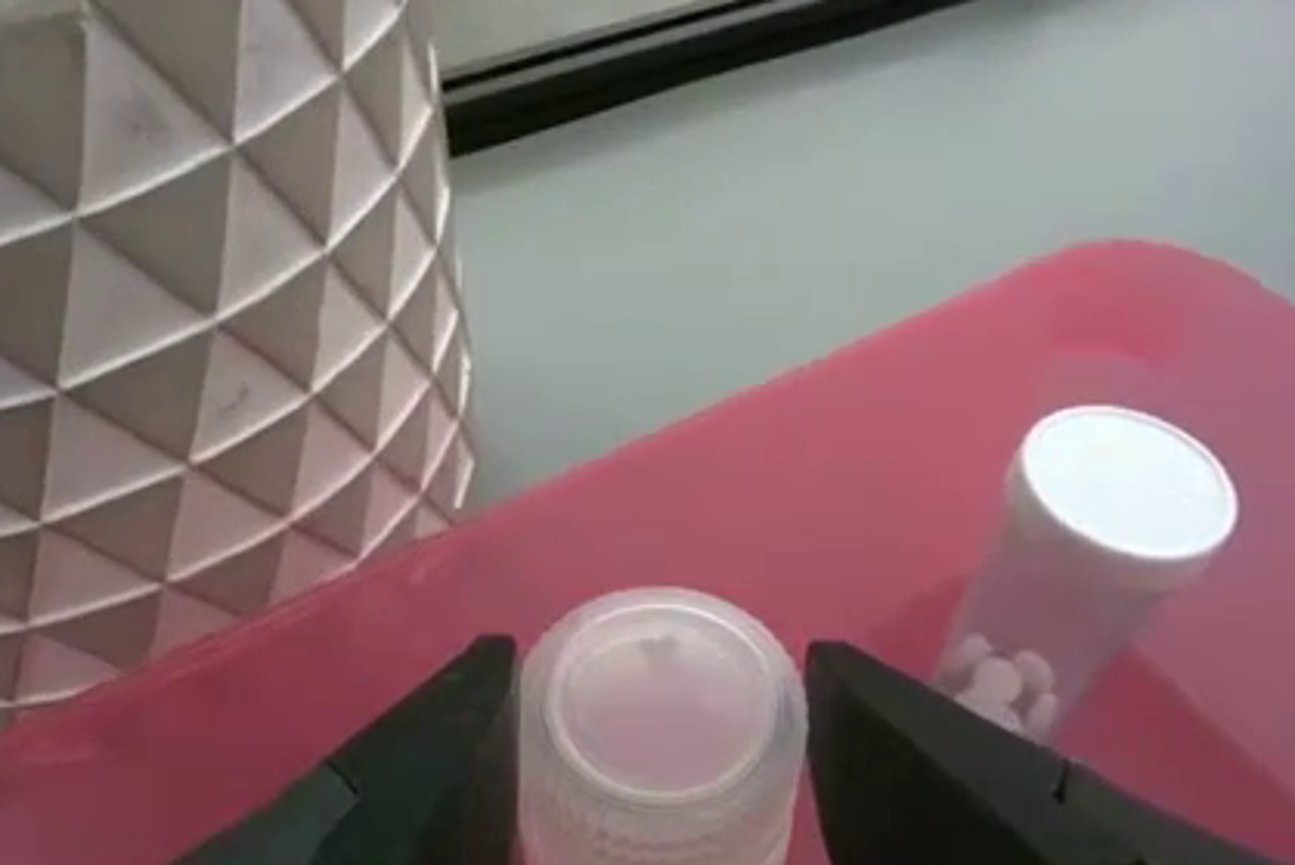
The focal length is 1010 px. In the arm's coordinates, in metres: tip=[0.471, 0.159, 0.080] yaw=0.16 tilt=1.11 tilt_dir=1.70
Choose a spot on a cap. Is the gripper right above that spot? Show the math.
Cap: at (661, 699)
Going straight down, the gripper lands at: (668, 680)
Error right in the image ≈ -0.001 m
Error up in the image ≈ -0.003 m
Image right, in the arm's axes = (cos(yaw), sin(yaw)) = (cos(0.16), sin(0.16)) = (0.987, 0.159)
Image up, in the arm's axes = (-sin(yaw), cos(yaw)) = (-0.159, 0.987)
Move = error right · image right + error up · image up = -0.001 · (0.987, 0.159) + (-0.003) · (-0.159, 0.987) = (-0.001, -0.003) m
Target = tip + move = (0.471, 0.159) + (-0.001, -0.003) = (0.470, 0.156) m
Length of the move = √((-0.001)² + (-0.003)²) = 0.003 m
Lined up (within 0.02 m)? 0.003 < 0.02, so yes
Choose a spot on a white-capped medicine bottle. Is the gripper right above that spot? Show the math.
White-capped medicine bottle: at (655, 813)
Going straight down, the gripper lands at: (668, 680)
Error right in the image ≈ -0.002 m
Error up in the image ≈ -0.015 m
Image right, in the arm's axes = (cos(yaw), sin(yaw)) = (cos(0.16), sin(0.16)) = (0.987, 0.159)
Image up, in the arm's axes = (-sin(yaw), cos(yaw)) = (-0.159, 0.987)
Move = error right · image right + error up · image up = -0.002 · (0.987, 0.159) + (-0.015) · (-0.159, 0.987) = (0.000, -0.015) m
Target = tip + move = (0.471, 0.159) + (0.000, -0.015) = (0.471, 0.144) m
Length of the move = √(0.000² + (-0.015)²) = 0.015 m
Lined up (within 0.02 m)? 0.015 < 0.02, so yes
